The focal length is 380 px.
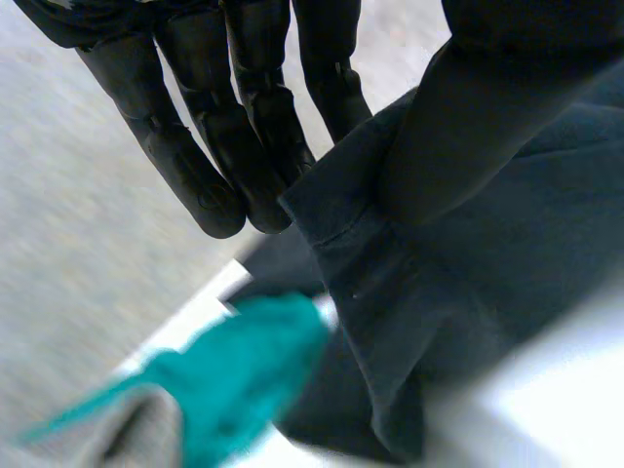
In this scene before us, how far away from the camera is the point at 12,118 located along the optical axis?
19.41 inches

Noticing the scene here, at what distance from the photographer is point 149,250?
1.931 feet

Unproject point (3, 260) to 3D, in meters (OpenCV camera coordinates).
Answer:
(-0.413, 0.031, 0.506)

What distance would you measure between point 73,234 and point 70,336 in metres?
0.150

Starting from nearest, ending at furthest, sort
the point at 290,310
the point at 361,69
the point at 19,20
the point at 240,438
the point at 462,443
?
the point at 462,443, the point at 240,438, the point at 290,310, the point at 19,20, the point at 361,69

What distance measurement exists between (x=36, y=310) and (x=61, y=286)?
0.147ft

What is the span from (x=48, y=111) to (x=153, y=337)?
358mm

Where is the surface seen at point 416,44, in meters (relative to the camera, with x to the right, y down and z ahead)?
(0.213, -0.395, 0.779)

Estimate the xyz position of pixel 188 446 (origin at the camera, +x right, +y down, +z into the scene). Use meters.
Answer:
(-0.088, 0.149, 0.270)

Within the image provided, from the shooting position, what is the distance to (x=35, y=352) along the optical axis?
535 millimetres

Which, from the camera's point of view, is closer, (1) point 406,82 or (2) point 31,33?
(2) point 31,33

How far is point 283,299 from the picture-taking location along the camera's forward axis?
1.234 ft

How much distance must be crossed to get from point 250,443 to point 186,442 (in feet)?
0.169

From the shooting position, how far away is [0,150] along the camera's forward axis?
0.492 meters

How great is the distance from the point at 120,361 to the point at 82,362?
2.01 inches

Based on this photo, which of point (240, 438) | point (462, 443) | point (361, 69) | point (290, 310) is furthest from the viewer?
point (361, 69)

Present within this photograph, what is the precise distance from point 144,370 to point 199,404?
0.146m

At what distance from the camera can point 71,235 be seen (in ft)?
1.766

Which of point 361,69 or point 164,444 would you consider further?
point 361,69

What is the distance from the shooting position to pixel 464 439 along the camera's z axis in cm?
20.2

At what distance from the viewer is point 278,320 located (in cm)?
35.2

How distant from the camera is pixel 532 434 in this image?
0.192 metres

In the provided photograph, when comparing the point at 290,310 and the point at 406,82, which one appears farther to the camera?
the point at 406,82
